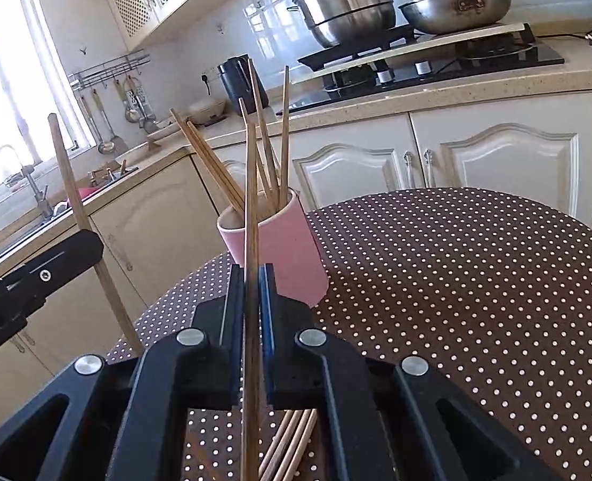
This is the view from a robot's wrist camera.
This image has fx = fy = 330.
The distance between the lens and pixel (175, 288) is 45.2 centimetres.
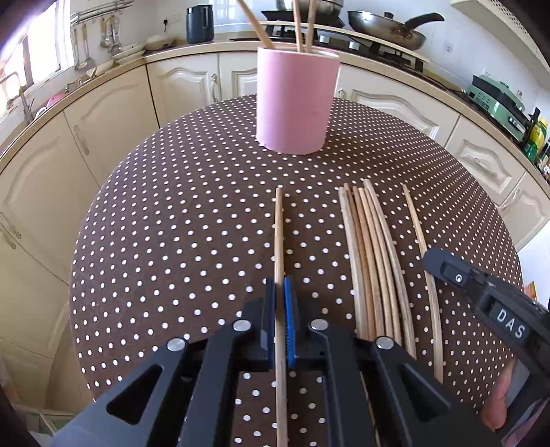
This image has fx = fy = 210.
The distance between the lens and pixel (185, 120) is 26.4 centimetres.
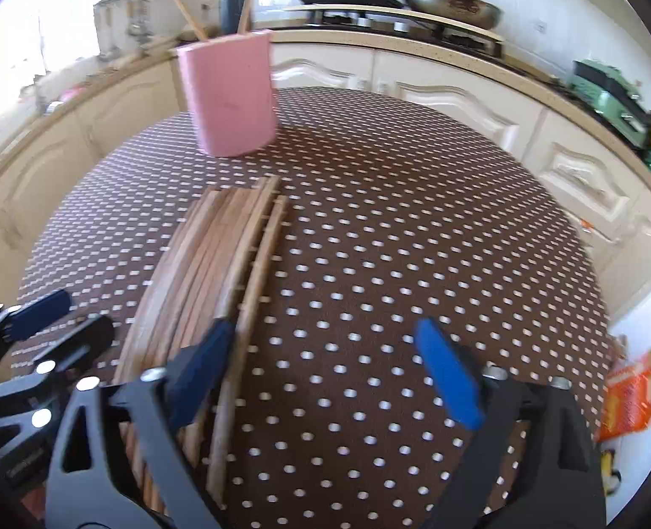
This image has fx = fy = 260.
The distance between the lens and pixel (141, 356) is 10.6 centimetres.
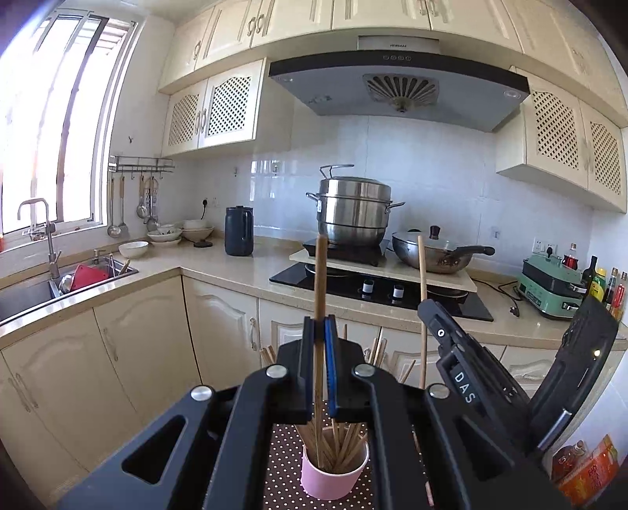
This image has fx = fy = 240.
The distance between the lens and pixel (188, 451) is 4.1 centimetres.
